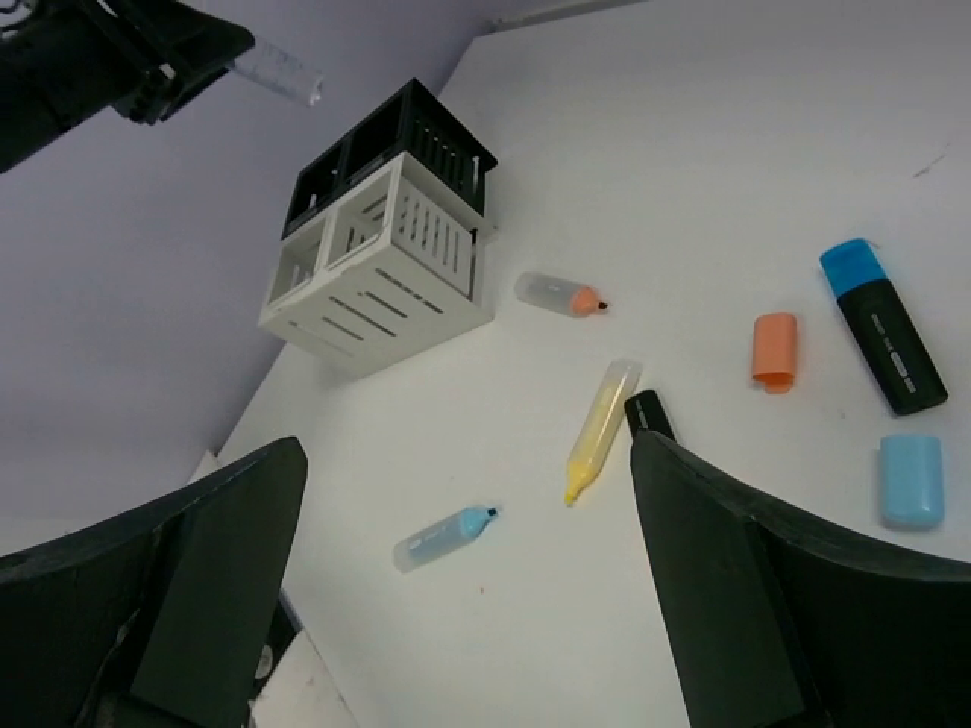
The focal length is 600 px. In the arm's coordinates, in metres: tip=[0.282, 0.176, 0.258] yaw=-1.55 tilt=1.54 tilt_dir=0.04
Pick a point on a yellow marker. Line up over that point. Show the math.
Yellow marker: pixel (604, 416)
Spot straight below the gripper: (776, 632)
Offset right in the image ≈ -0.066 m
Offset up in the image ≈ 0.146 m
Image right, in the arm's axes = (cos(yaw), sin(yaw)) = (cos(-1.55), sin(-1.55)) = (0.021, -1.000)
Image up, in the arm's axes = (-sin(yaw), cos(yaw)) = (1.000, 0.021)
Move = offset right × image right + offset up × image up = -0.066 × (0.021, -1.000) + 0.146 × (1.000, 0.021) = (0.145, 0.069) m
New position = tip + move = (0.282, 0.176) + (0.145, 0.069) = (0.427, 0.245) m
Length of the move = √(0.145² + 0.069²) = 0.161 m
Already lined up (within 0.02 m)? 0.161 ≥ 0.02, so no
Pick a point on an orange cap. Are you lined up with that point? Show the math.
Orange cap: pixel (774, 342)
Spot straight below the gripper: (776, 632)
Offset right in the image ≈ 0.050 m
Offset up in the image ≈ 0.143 m
Image right, in the arm's axes = (cos(yaw), sin(yaw)) = (cos(-1.55), sin(-1.55)) = (0.021, -1.000)
Image up, in the arm's axes = (-sin(yaw), cos(yaw)) = (1.000, 0.021)
Move = offset right × image right + offset up × image up = 0.050 × (0.021, -1.000) + 0.143 × (1.000, 0.021) = (0.144, -0.047) m
New position = tip + move = (0.282, 0.176) + (0.144, -0.047) = (0.426, 0.129) m
Length of the move = √(0.144² + (-0.047)²) = 0.151 m
Lined up (within 0.02 m)? 0.151 ≥ 0.02, so no
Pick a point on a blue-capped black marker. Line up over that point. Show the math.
Blue-capped black marker: pixel (868, 299)
Spot straight below the gripper: (776, 632)
Offset right in the image ≈ 0.100 m
Offset up in the image ≈ 0.146 m
Image right, in the arm's axes = (cos(yaw), sin(yaw)) = (cos(-1.55), sin(-1.55)) = (0.021, -1.000)
Image up, in the arm's axes = (-sin(yaw), cos(yaw)) = (1.000, 0.021)
Move = offset right × image right + offset up × image up = 0.100 × (0.021, -1.000) + 0.146 × (1.000, 0.021) = (0.148, -0.097) m
New position = tip + move = (0.282, 0.176) + (0.148, -0.097) = (0.430, 0.079) m
Length of the move = √(0.148² + (-0.097)²) = 0.177 m
Already lined up (within 0.02 m)? 0.177 ≥ 0.02, so no
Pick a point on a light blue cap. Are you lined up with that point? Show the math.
Light blue cap: pixel (912, 470)
Spot straight below the gripper: (776, 632)
Offset right in the image ≈ 0.083 m
Offset up in the image ≈ 0.051 m
Image right, in the arm's axes = (cos(yaw), sin(yaw)) = (cos(-1.55), sin(-1.55)) = (0.021, -1.000)
Image up, in the arm's axes = (-sin(yaw), cos(yaw)) = (1.000, 0.021)
Move = offset right × image right + offset up × image up = 0.083 × (0.021, -1.000) + 0.051 × (1.000, 0.021) = (0.053, -0.082) m
New position = tip + move = (0.282, 0.176) + (0.053, -0.082) = (0.335, 0.094) m
Length of the move = √(0.053² + (-0.082)²) = 0.098 m
Lined up (within 0.02 m)? 0.098 ≥ 0.02, so no
